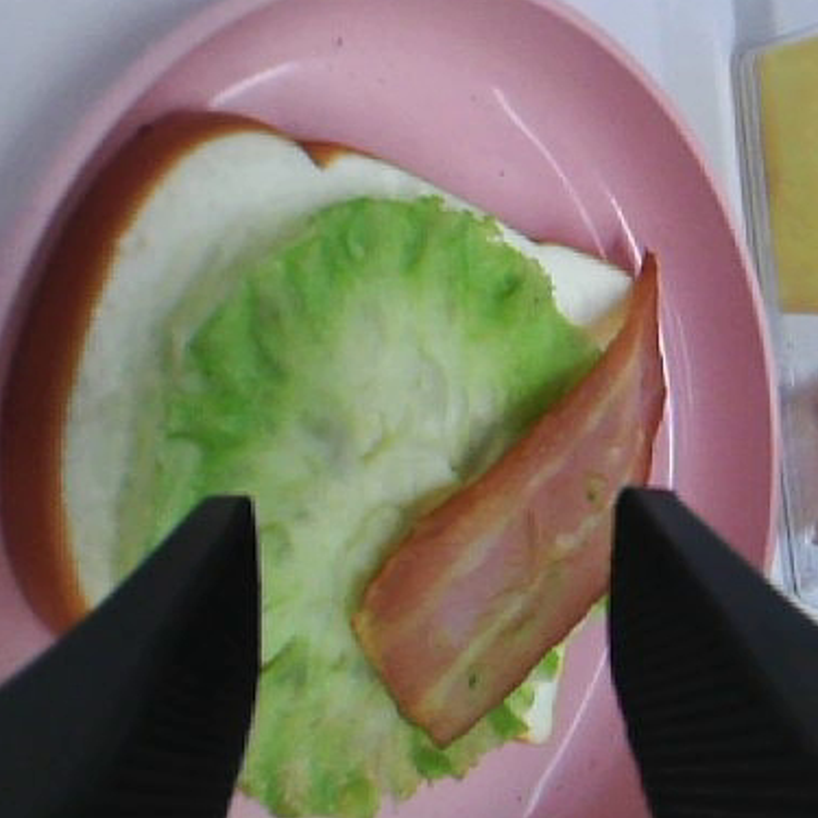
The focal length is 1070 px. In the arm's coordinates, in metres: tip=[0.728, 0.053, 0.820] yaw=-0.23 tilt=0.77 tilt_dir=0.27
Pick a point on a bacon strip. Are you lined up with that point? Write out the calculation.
Bacon strip: at (500, 568)
Where the gripper would land, going straight down: (156, 478)
Gap right in the image ≈ 0.071 m
Gap up in the image ≈ -0.026 m
Image right, in the arm's axes = (cos(yaw), sin(yaw)) = (cos(-0.23), sin(-0.23)) = (0.974, -0.228)
Image up, in the arm's axes = (-sin(yaw), cos(yaw)) = (0.228, 0.974)
Move = gap right × image right + gap up × image up = 0.071 × (0.974, -0.228) + (-0.026) × (0.228, 0.974) = (0.063, -0.042) m
Goal = tip + move = (0.728, 0.053) + (0.063, -0.042) = (0.791, 0.011) m
Length of the move = √(0.063² + (-0.042)²) = 0.076 m
Lined up (within 0.02 m)? 0.076 ≥ 0.02, so no
